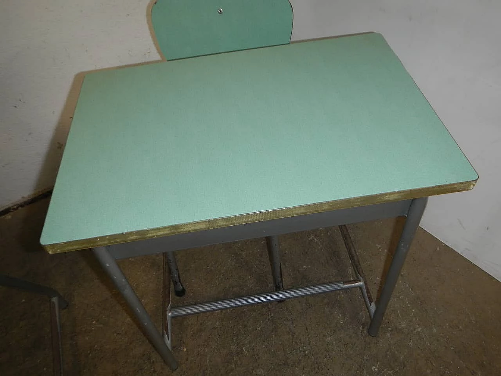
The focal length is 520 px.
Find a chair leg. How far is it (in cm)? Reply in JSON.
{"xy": [275, 261], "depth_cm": 139.4}
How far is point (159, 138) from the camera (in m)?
1.024
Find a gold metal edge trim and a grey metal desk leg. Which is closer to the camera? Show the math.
Gold metal edge trim: at (255, 218), depth ~ 88.3 cm
Grey metal desk leg: at (397, 261), depth ~ 110.0 cm
Depths: 88.3 < 110.0
Closer to the camera: gold metal edge trim
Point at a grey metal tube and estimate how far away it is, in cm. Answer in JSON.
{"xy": [262, 299], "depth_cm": 135.6}
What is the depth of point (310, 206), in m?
0.880
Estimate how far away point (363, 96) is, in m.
1.064
